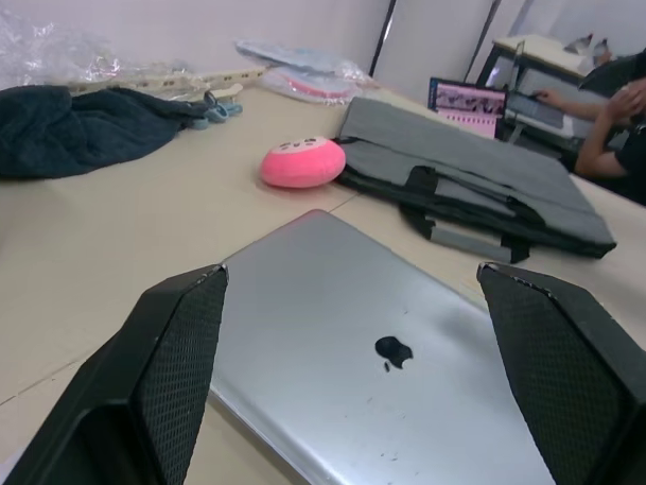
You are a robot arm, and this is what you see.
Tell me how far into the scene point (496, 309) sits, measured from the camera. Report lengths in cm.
9.9 centimeters

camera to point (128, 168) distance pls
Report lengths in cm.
47.1 centimeters

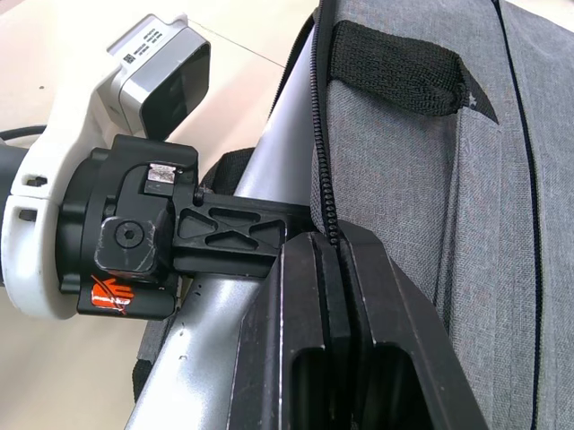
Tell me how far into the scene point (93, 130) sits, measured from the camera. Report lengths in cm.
11.9 centimeters

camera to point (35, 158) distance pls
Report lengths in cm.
10.3 centimeters

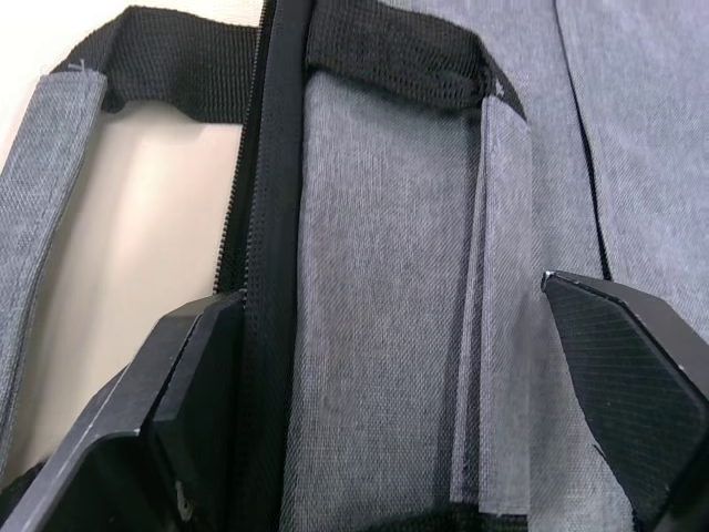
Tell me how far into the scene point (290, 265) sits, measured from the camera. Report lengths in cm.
9.5 centimeters

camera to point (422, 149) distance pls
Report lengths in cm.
11.7 centimeters

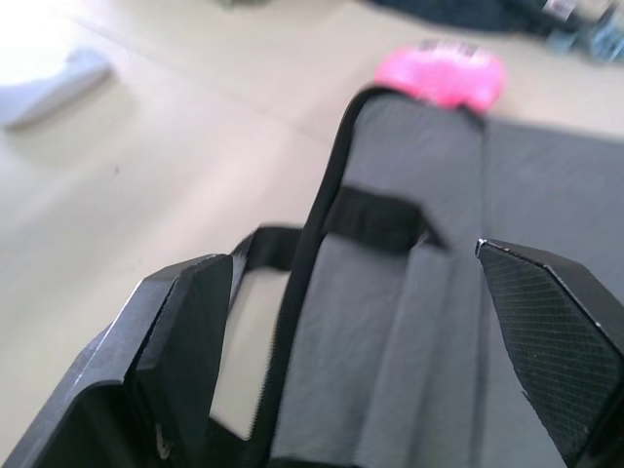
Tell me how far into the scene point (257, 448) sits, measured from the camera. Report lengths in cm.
15.8 centimeters

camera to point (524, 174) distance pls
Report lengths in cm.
23.8 centimeters

